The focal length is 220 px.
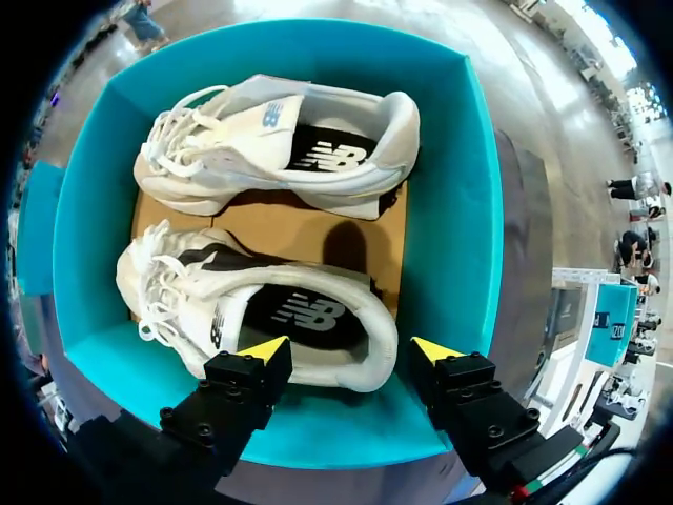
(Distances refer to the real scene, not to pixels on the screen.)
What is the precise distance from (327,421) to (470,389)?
0.117 m

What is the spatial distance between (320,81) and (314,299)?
0.650 ft

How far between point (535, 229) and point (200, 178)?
44.0 centimetres

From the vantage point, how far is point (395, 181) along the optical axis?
5.95 inches

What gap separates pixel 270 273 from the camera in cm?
12.3

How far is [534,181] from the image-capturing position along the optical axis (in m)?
0.272

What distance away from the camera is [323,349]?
0.178 m

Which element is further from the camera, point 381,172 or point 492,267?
point 381,172

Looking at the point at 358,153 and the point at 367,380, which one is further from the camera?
the point at 358,153

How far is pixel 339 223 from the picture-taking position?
0.222 m

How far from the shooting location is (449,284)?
0.140 m

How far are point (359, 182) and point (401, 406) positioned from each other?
177 millimetres

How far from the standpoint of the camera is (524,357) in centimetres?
27.2

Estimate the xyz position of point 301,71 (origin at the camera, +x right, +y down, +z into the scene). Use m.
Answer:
(-0.044, -0.167, 0.141)

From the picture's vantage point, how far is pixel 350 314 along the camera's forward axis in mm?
179

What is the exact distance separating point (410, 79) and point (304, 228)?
0.178 m

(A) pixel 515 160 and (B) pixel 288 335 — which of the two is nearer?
(B) pixel 288 335

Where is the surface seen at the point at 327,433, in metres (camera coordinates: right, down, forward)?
(-0.016, 0.120, 0.116)

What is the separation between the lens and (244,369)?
0.224 feet

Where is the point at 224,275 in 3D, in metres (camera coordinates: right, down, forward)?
(-0.073, 0.010, 0.113)

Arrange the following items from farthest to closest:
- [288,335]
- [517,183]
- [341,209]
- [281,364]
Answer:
[517,183], [341,209], [288,335], [281,364]

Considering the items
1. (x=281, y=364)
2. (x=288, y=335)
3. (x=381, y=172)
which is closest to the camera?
(x=281, y=364)

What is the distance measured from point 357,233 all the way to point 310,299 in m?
0.086
